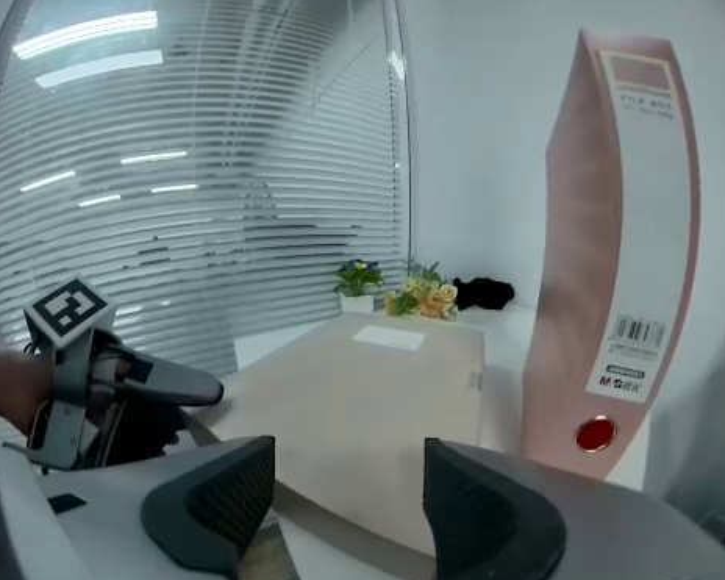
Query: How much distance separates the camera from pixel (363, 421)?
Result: It's roughly 6.1 in from the lens.
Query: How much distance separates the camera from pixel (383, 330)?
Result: It's roughly 12.8 in from the lens.
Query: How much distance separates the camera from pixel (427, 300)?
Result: It's roughly 22.4 in from the lens.
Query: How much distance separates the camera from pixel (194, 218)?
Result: It's roughly 16.1 in from the lens.
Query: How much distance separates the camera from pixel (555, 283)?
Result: It's roughly 7.9 in from the lens.
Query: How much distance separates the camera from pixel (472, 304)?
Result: It's roughly 27.1 in from the lens.
